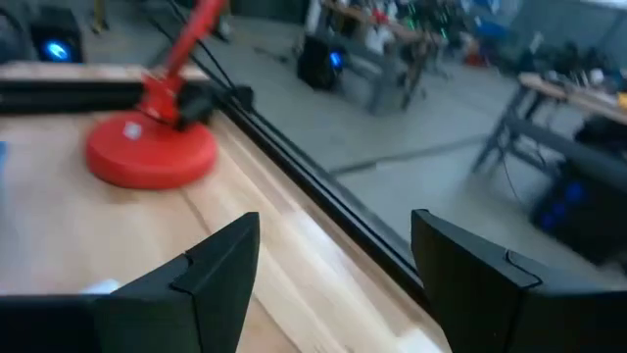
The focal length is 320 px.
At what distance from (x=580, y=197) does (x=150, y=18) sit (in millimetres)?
4588

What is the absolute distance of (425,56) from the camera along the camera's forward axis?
10.374 feet

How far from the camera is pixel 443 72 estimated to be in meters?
5.251

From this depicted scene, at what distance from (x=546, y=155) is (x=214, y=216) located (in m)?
3.026

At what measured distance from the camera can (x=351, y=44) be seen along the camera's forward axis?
127.26 inches

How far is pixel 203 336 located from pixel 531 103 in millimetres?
3183

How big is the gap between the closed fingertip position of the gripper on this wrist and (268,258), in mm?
214

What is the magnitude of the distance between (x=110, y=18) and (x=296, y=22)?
257.2 centimetres

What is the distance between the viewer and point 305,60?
3302 mm

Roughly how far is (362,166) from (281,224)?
195.7 cm

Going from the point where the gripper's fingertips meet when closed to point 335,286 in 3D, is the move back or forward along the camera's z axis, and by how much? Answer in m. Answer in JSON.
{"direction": "forward", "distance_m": 0.190}

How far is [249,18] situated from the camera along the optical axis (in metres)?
4.693

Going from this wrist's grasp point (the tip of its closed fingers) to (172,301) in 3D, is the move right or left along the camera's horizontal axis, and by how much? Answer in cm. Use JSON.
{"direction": "left", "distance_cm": 3.3}

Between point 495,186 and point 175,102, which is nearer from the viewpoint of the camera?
point 175,102

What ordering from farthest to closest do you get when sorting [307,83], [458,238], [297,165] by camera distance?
[307,83] > [297,165] > [458,238]

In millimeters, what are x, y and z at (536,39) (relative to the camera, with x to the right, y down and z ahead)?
(3122, -1854, 4374)

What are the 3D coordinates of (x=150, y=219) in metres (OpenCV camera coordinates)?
(-0.157, 0.044, 0.309)

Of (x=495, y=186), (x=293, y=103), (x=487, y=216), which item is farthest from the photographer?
(x=293, y=103)

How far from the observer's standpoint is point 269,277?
0.944 ft

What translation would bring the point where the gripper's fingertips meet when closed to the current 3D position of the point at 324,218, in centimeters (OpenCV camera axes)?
(0.5, 3.4, 26.8)

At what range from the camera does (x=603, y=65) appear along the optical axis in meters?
2.319

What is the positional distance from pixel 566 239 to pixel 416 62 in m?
2.019

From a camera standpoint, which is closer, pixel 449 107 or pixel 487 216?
pixel 487 216

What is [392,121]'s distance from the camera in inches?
123.82

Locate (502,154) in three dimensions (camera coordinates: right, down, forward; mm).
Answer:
(1706, -170, 2833)

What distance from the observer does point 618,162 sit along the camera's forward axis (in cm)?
194.3

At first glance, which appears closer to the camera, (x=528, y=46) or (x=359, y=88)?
(x=359, y=88)
